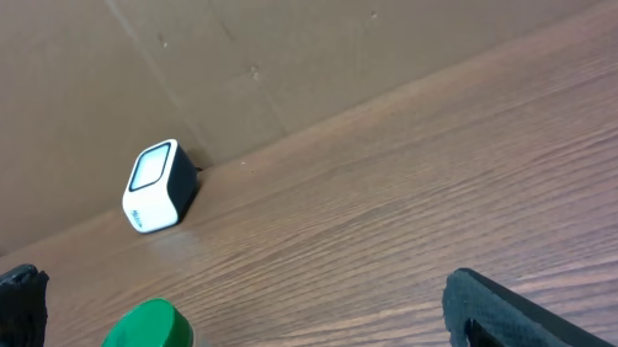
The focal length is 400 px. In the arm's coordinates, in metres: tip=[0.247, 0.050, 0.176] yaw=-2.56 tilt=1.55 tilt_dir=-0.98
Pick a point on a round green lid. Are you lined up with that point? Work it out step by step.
Round green lid: pixel (150, 337)
Where the gripper would land if lowered straight down: below the picture
Gap right in the picture ≈ -0.144 m
Gap up in the picture ≈ 0.115 m
Picture right, in the arm's axes = (cos(yaw), sin(yaw)) = (cos(-2.56), sin(-2.56)) = (-0.836, -0.549)
Picture up, in the arm's axes = (-sin(yaw), cos(yaw)) = (0.549, -0.836)
Move = gap right × picture right + gap up × picture up = -0.144 × (-0.836, -0.549) + 0.115 × (0.549, -0.836) = (0.184, -0.017) m
New position = tip + move = (0.247, 0.050) + (0.184, -0.017) = (0.431, 0.033) m
Length of the move = √(0.184² + (-0.017)²) = 0.185 m
Lined up (within 0.02 m)? 0.185 ≥ 0.02, so no
